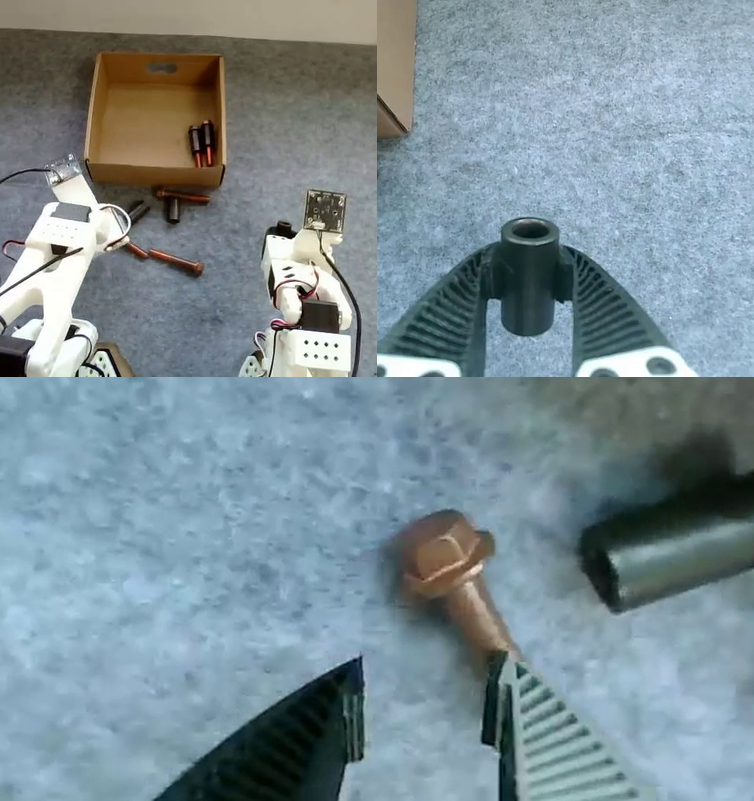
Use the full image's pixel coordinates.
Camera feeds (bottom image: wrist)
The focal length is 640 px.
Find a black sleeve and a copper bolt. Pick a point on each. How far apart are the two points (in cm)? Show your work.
Black sleeve: pixel (690, 540), depth ≈ 12.2 cm
Copper bolt: pixel (447, 566), depth ≈ 12.4 cm
Offset across the image ≈ 4.6 cm
Depth offset = 12.4 − 12.2 = 0.2 cm
Distance = √(offset across the image² + depth offset²) = √(4.6² + 0.2²) = 4.6 cm
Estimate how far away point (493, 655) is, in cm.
13.2
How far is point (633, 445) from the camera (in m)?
0.123
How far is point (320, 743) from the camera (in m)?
0.104
